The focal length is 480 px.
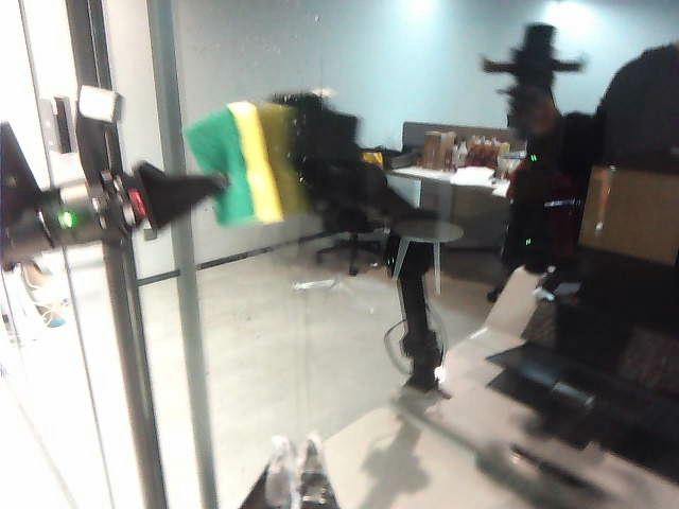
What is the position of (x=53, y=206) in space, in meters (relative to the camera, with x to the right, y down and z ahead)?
(-0.243, -0.039, 0.403)

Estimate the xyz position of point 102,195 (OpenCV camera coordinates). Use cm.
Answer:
(-20.2, -4.8, 40.2)

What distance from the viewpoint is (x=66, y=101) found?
29.04 inches

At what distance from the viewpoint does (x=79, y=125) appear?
0.389 meters

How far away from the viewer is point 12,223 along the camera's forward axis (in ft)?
1.292

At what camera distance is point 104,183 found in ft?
1.332

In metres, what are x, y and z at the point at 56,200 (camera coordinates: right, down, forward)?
(-0.241, -0.043, 0.404)

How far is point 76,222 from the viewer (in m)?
0.404

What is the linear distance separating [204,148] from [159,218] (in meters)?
0.083

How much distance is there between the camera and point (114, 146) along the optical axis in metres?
0.662

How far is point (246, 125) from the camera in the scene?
44.8cm

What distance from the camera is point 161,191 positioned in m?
0.424

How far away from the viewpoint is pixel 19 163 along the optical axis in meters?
0.400
